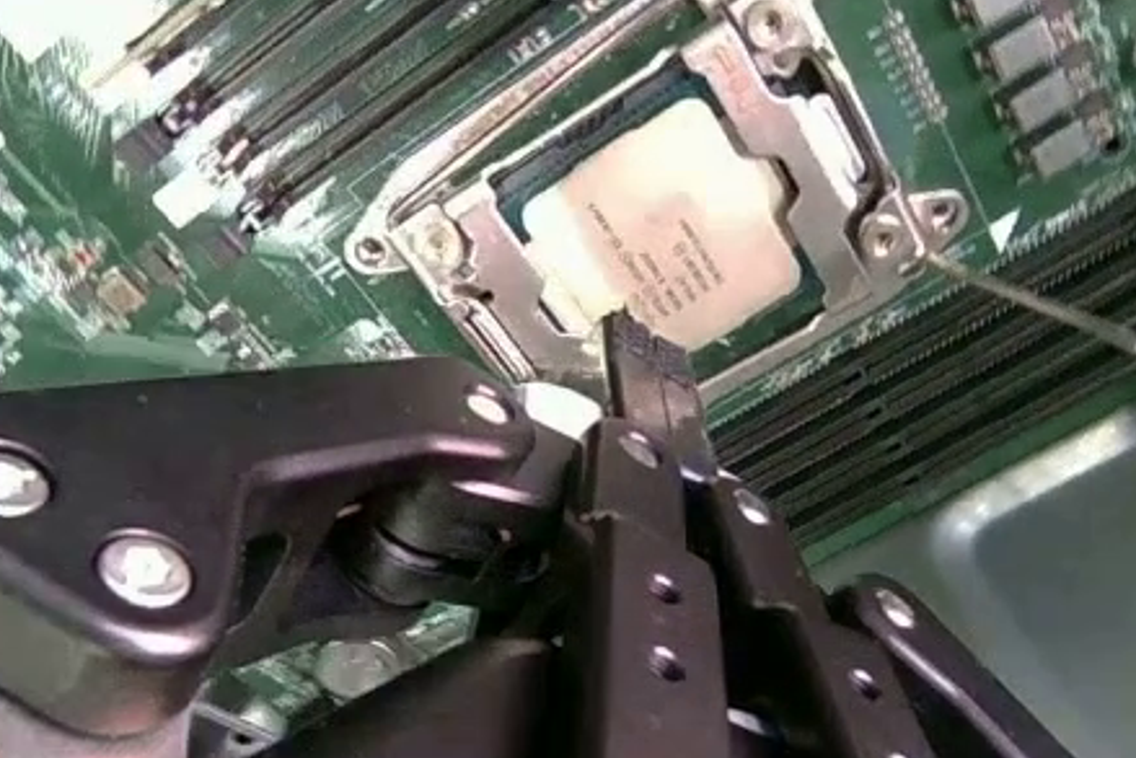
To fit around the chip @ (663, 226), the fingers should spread forty-four millimetres.
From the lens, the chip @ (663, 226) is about one hundred eighty-six millimetres away.
